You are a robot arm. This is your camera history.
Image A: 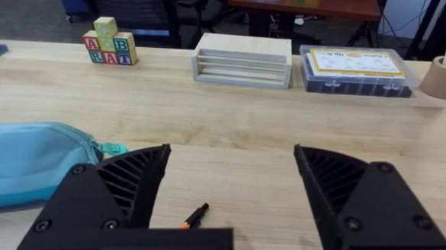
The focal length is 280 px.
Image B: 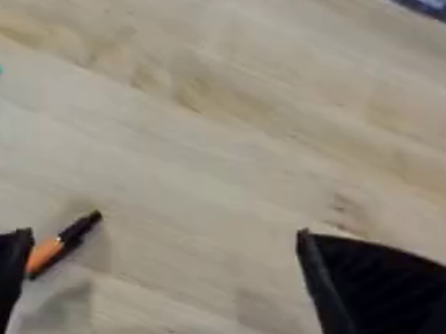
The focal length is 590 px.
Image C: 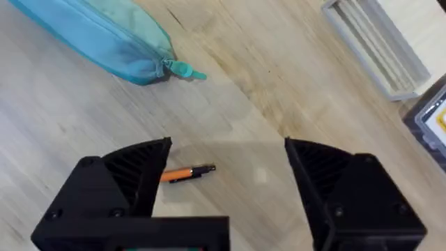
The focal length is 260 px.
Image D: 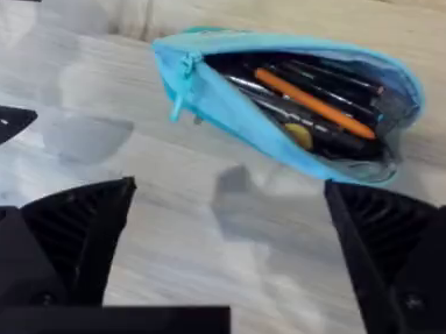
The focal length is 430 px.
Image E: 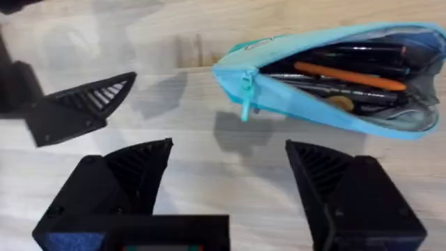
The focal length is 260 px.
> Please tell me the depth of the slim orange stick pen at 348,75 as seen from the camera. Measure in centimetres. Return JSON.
{"result_cm": 27.2}
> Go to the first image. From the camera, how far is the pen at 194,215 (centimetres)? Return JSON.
{"result_cm": 31.2}
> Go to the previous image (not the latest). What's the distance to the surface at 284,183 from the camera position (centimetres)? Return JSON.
{"result_cm": 40.5}
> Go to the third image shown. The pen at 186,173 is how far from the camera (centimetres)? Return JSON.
{"result_cm": 34.2}
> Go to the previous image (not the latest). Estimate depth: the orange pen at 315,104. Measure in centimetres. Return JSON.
{"result_cm": 35.8}
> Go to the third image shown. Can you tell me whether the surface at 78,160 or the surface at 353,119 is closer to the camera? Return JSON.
{"result": "surface at 78,160"}
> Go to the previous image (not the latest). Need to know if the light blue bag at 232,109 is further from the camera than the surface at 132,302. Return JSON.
{"result": false}
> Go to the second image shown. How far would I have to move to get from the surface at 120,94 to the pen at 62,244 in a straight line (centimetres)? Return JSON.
{"result_cm": 12.0}
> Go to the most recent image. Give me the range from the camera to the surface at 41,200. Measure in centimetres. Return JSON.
{"result_cm": 48.7}
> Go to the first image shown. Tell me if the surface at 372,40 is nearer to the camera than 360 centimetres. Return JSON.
{"result": true}
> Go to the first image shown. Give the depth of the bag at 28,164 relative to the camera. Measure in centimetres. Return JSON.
{"result_cm": 30.5}
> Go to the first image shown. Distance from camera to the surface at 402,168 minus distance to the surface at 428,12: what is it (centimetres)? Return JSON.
{"result_cm": -164.8}
